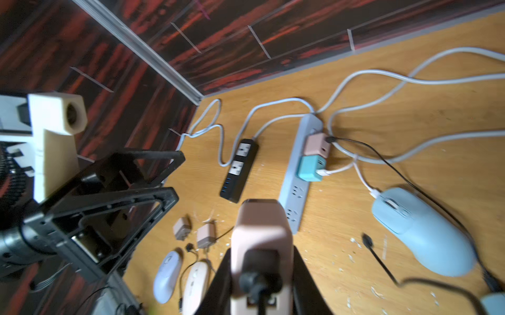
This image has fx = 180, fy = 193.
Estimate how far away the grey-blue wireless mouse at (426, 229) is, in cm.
21.1
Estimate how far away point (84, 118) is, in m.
0.16
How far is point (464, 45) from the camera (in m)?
0.30
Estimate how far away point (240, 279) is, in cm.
6.2
